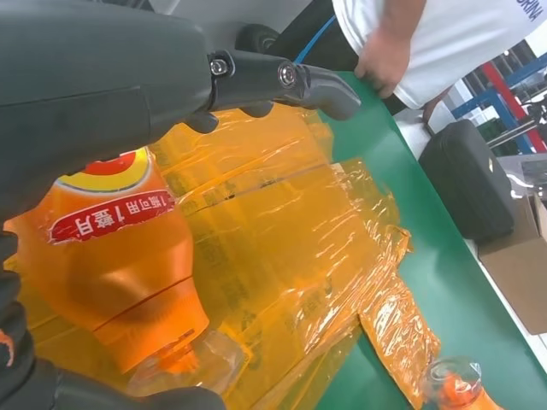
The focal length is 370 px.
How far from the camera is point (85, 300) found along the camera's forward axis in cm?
16.7

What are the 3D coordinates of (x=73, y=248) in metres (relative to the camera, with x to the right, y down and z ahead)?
(-0.091, 0.020, 0.166)

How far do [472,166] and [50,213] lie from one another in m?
0.782

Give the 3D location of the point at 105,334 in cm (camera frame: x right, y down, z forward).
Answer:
(-7.9, 6.1, 17.2)

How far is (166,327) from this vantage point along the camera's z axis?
0.176 meters

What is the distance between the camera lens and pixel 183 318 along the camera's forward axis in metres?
0.183

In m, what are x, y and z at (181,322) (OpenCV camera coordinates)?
(-0.046, 0.059, 0.182)

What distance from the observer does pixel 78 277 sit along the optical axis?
165 millimetres

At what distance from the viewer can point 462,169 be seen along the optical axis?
75.8cm

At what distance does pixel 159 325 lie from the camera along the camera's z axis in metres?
0.175

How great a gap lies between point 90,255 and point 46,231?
0.023 meters

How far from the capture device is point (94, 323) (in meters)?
0.170

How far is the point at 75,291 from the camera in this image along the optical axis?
6.53 inches

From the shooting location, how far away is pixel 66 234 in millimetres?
167
